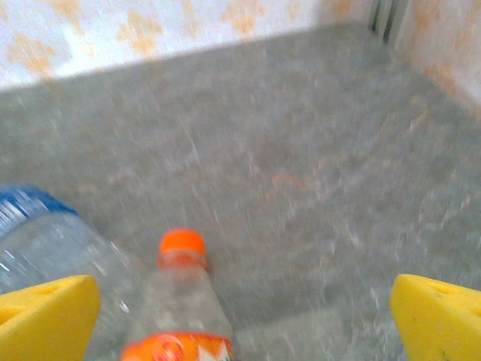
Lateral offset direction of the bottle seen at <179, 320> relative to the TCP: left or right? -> Going by the photo, left.
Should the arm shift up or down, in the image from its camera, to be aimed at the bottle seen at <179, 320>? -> Go down.
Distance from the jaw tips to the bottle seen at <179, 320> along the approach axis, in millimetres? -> 28 mm from the fingertips.
